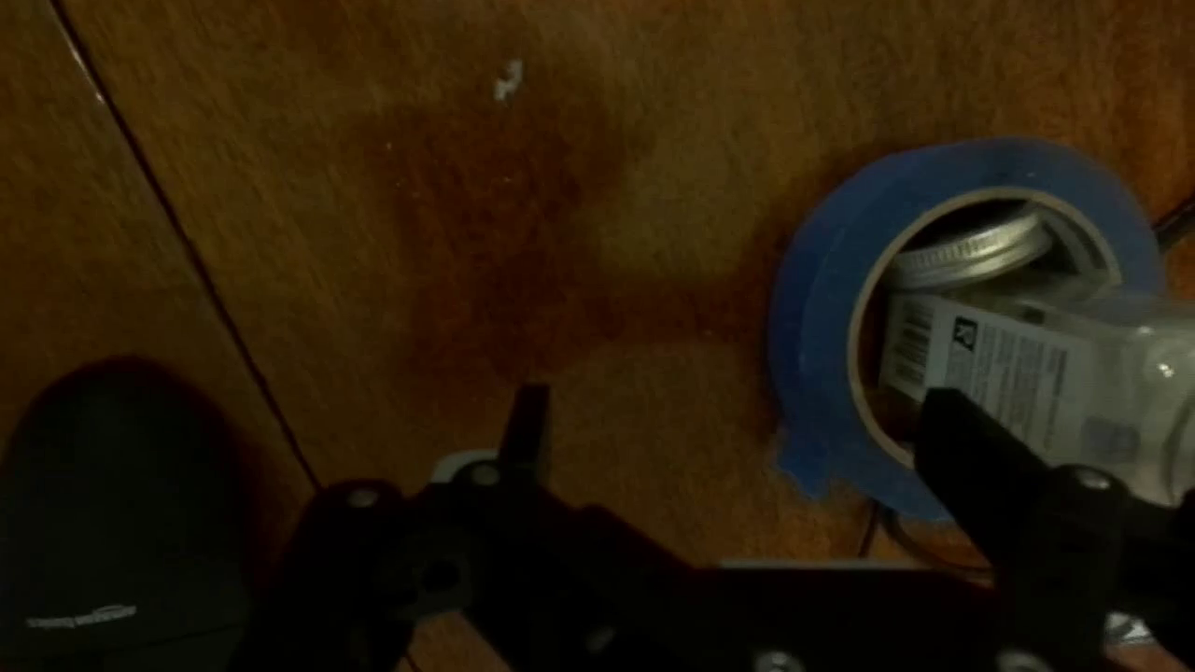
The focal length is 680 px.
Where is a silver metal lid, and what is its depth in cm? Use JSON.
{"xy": [977, 255], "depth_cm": 17.1}
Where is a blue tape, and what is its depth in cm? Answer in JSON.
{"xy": [919, 178], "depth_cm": 17.7}
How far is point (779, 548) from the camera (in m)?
0.225
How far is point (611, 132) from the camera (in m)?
0.183
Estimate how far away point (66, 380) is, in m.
0.172
